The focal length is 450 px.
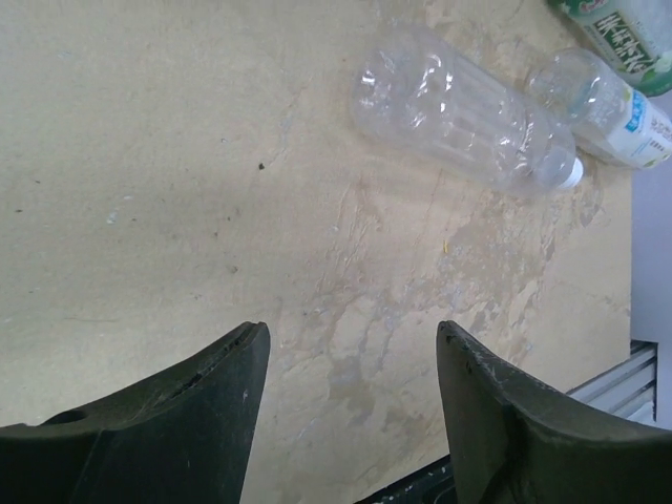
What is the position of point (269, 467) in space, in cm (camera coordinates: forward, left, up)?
(25.4, 3.7, -12.1)

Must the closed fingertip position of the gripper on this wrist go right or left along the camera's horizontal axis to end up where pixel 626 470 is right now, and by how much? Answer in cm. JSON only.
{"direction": "right", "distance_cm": 2.3}

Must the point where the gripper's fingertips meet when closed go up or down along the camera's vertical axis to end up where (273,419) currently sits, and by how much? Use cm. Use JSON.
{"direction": "down", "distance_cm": 6.8}

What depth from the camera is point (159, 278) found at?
0.720 ft

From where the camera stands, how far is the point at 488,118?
1.117 feet

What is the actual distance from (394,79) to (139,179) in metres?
0.169

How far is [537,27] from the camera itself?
14.78 inches

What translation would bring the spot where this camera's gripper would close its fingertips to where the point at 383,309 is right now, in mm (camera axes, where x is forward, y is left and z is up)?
(147, -26, -12)

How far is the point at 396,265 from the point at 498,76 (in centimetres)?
17.9

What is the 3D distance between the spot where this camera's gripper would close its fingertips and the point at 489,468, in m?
0.073

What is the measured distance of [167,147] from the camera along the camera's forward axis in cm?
21.9

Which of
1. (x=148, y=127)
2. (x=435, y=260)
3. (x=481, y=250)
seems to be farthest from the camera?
(x=481, y=250)

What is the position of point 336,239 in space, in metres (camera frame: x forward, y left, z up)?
(0.273, -0.001, 0.007)

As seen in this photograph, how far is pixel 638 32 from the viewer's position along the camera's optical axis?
374mm

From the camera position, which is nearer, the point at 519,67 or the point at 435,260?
the point at 435,260

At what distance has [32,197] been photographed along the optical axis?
192 mm

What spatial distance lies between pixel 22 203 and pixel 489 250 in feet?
0.973

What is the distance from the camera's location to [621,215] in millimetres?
476

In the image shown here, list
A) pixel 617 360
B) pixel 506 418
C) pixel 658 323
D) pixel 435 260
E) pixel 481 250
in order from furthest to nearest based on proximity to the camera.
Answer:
pixel 658 323, pixel 617 360, pixel 481 250, pixel 435 260, pixel 506 418

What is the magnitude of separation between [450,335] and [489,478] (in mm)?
46

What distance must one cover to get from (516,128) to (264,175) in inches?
8.54

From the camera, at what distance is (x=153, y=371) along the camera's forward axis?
0.219 metres

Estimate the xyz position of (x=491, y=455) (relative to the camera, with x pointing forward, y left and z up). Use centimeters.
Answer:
(7.9, -2.8, -3.7)

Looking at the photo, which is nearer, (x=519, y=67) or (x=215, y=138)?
(x=215, y=138)

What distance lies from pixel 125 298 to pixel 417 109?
21.1cm

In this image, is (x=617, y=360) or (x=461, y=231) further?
(x=617, y=360)

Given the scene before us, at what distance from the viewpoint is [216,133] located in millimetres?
231
